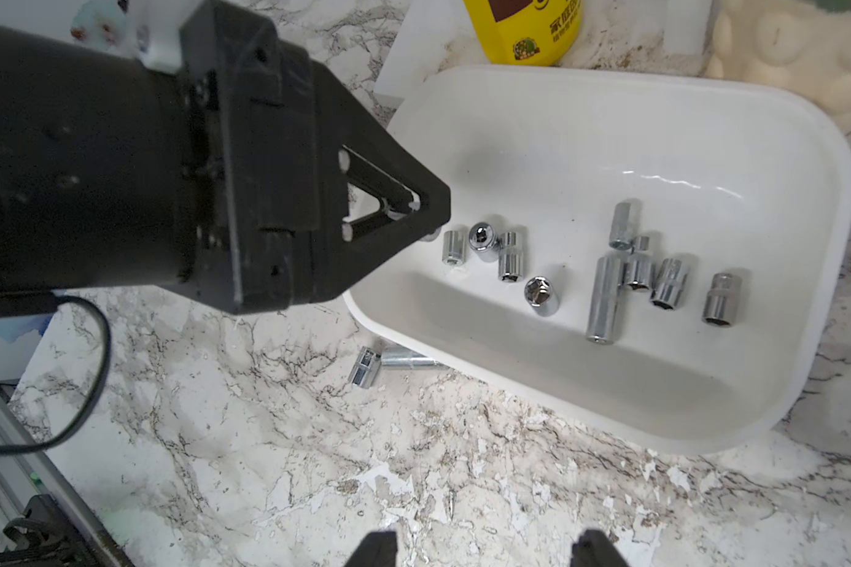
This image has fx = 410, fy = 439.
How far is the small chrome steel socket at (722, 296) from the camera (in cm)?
20.9
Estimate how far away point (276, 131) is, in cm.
10.1
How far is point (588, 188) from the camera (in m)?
0.274
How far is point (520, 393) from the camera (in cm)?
19.8
